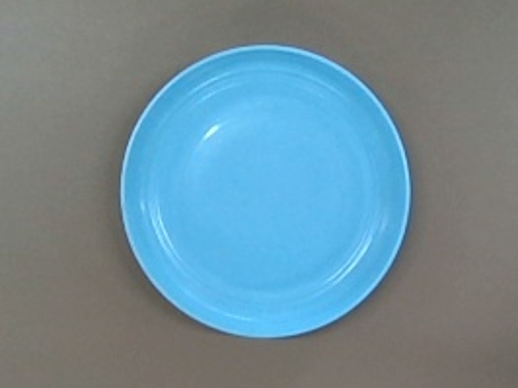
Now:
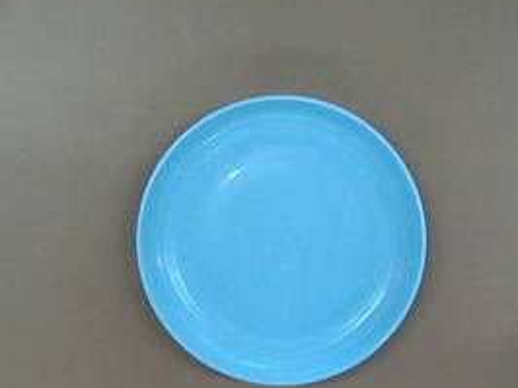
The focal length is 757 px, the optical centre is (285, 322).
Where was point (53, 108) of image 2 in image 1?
[37, 55]
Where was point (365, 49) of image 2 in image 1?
[351, 1]
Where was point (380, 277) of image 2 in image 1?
[364, 231]
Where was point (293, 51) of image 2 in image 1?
[279, 2]
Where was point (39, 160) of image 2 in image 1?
[22, 109]
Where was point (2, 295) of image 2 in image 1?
out of view
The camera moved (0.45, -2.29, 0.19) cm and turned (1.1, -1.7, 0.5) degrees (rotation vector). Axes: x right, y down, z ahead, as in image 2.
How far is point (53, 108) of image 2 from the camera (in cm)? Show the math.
Same point in image 1: (37, 55)
Lens distortion: small
With the camera's turn undone = (37, 55) rotated by (-1.1, 1.7, -0.5) degrees = (61, 76)
Parallax in y = 76 - 108 = -32 px
Pixels from centre = 76 - 322 = -246 px
Depth = (focal length × move down - pixels from centre × move ahead) / parallax = (757 × (-2.29) - (-246) × 0.19) / (-32) = (-1733.53 - (-46.74)) / (-32) = -1686.79 / (-32) = 52.7 cm
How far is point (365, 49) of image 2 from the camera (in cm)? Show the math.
Same point in image 1: (351, 1)
Lens distortion: small
With the camera's turn undone = (351, 1) rotated by (-1.1, 1.7, -0.5) degrees = (370, 16)
Parallax in y = 16 - 49 = -33 px
Pixels from centre = 16 - 322 = -306 px
Depth = (focal length × move down - pixels from centre × move ahead) / parallax = (757 × (-2.29) - (-306) × 0.19) / (-33) = (-1733.53 - (-58.14)) / (-33) = -1675.39 / (-33) = 50.8 cm
